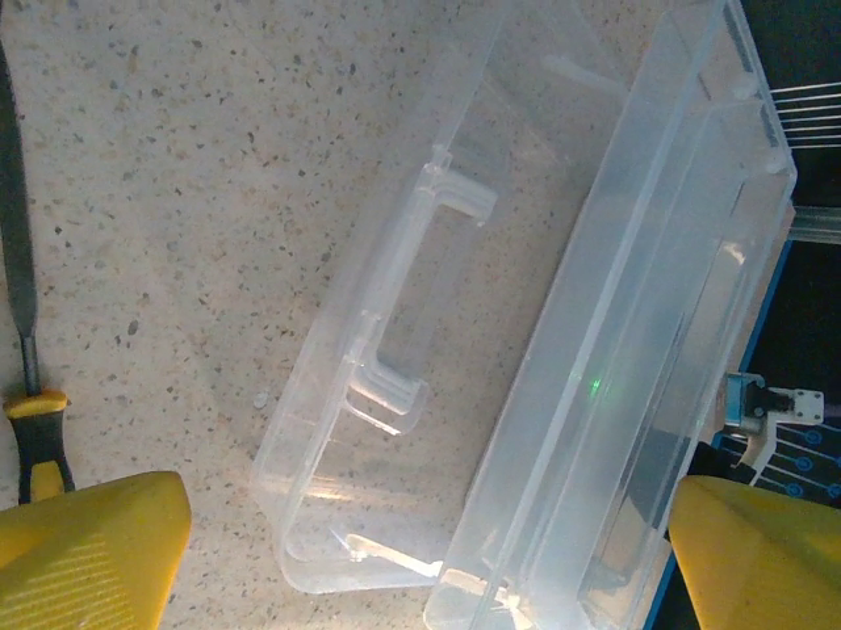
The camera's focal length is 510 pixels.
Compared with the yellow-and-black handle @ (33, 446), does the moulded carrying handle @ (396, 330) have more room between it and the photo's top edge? No
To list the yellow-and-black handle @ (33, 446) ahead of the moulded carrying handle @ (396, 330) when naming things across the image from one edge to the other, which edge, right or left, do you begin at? Left
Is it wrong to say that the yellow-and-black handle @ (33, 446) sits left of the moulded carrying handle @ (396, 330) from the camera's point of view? No
